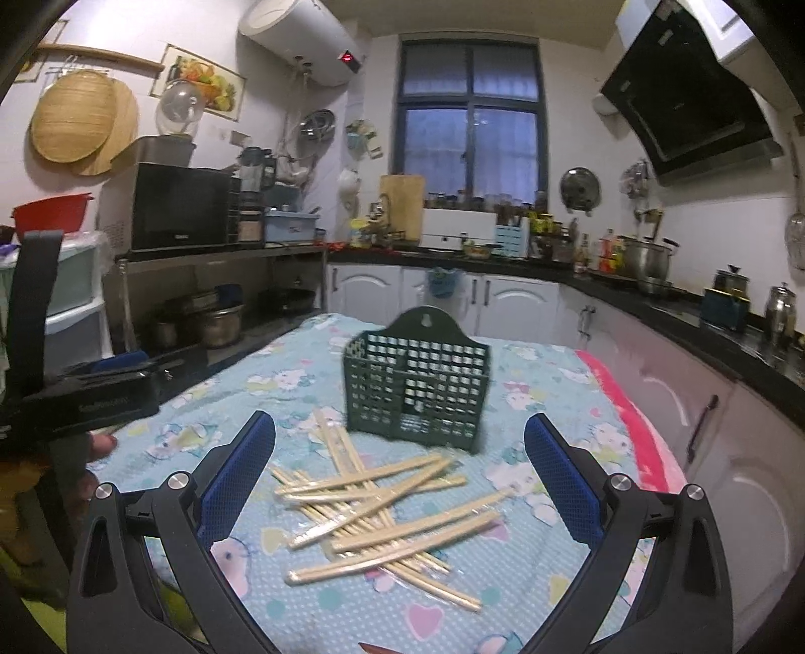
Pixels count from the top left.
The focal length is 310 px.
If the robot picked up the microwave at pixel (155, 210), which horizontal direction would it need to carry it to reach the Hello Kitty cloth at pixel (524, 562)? right
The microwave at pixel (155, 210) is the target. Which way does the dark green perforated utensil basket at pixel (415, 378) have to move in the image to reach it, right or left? left
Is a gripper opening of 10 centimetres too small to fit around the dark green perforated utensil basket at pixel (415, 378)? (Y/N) Y
